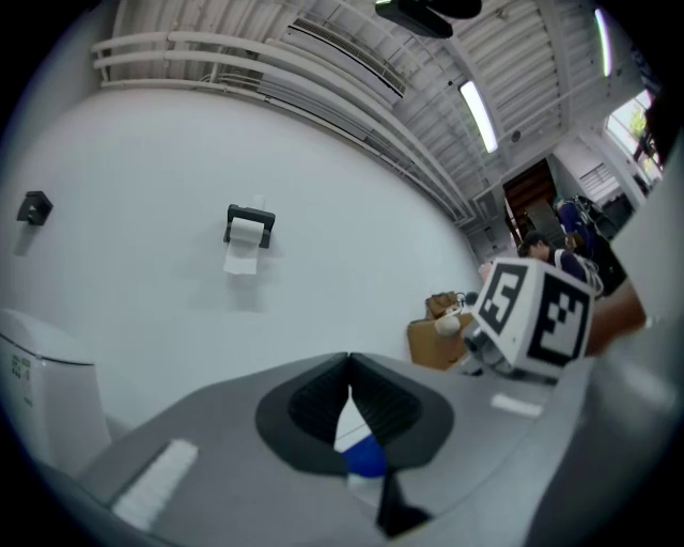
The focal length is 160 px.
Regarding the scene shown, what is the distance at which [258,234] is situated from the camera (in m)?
0.495

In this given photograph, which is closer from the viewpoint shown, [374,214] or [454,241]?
[374,214]

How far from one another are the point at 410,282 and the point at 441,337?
488 mm

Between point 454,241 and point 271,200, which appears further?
point 454,241

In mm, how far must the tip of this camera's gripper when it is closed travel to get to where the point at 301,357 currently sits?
501

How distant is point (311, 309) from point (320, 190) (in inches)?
28.35

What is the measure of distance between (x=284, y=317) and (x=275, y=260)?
0.227 m

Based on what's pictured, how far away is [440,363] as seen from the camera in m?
0.664

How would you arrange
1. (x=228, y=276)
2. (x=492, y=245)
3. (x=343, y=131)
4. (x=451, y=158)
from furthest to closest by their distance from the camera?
(x=492, y=245), (x=451, y=158), (x=343, y=131), (x=228, y=276)

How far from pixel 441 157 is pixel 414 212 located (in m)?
1.451

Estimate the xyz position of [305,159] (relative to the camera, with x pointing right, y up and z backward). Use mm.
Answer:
(-275, 791, -970)

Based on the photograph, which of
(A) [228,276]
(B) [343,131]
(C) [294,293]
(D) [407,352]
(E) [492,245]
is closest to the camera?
(A) [228,276]

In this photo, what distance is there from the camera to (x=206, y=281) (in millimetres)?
430

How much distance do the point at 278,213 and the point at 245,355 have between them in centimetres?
59.8

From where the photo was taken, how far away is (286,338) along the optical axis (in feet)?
1.700

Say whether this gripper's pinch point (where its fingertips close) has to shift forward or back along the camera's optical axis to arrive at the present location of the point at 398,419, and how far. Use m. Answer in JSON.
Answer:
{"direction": "back", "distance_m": 0.051}

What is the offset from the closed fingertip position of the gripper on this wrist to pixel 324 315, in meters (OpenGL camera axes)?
(-0.090, -0.120, -0.522)

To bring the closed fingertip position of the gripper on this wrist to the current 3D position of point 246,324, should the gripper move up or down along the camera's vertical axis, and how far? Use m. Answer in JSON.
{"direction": "down", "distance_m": 0.113}

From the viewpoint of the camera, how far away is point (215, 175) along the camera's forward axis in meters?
0.558

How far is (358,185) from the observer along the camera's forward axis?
1.225 metres

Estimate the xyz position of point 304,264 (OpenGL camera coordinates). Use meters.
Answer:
(-0.172, 0.036, -0.669)

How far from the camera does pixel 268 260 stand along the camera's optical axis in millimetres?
586

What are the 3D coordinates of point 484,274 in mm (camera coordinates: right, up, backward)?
(912, -7, -856)

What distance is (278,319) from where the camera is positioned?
20.67 inches

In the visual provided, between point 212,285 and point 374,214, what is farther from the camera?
point 374,214

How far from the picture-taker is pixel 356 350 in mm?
652

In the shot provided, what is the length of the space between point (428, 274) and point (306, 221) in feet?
3.687
